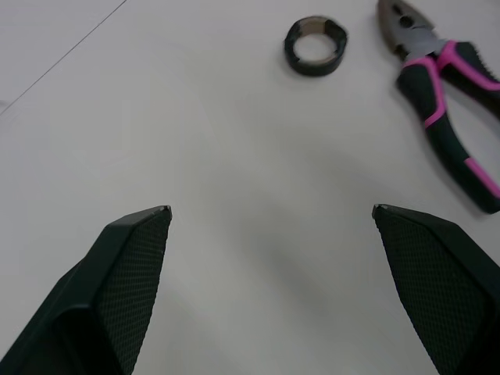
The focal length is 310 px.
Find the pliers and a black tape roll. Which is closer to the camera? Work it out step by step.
Pliers: at (430, 56), depth ≈ 18.9 cm
Black tape roll: at (316, 23), depth ≈ 21.3 cm
Compare the depths: 18.9 < 21.3
Closer: pliers
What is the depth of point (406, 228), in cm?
7.9
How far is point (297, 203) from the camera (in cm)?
17.9
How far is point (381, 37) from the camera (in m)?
0.201
